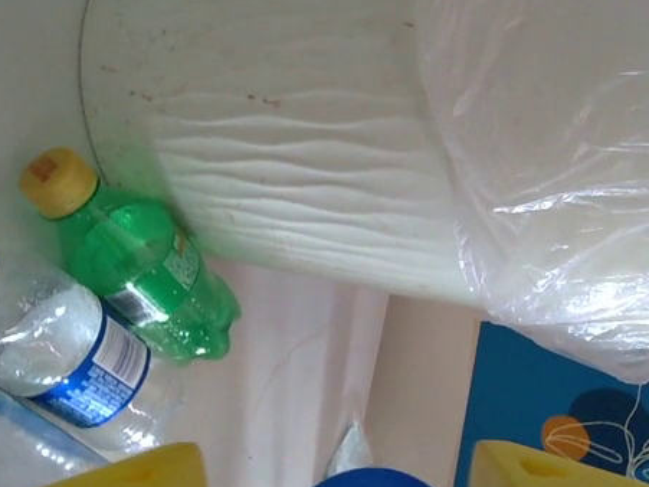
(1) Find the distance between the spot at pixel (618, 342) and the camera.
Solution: 24.3 cm.
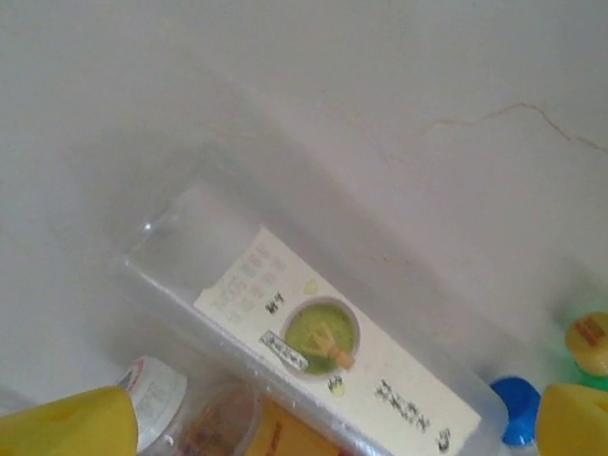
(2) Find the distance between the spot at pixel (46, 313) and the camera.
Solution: 19.5 cm.
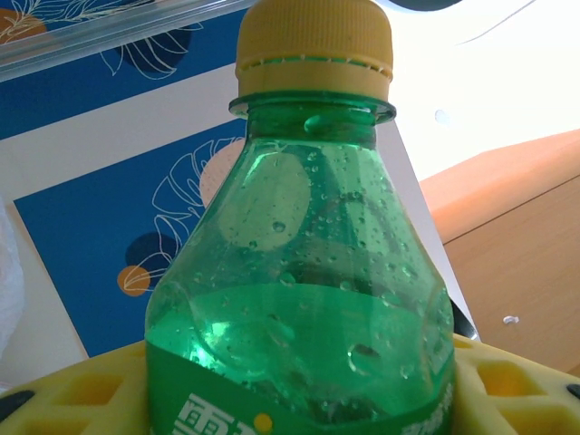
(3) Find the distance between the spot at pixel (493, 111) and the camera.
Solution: 197.3 cm.
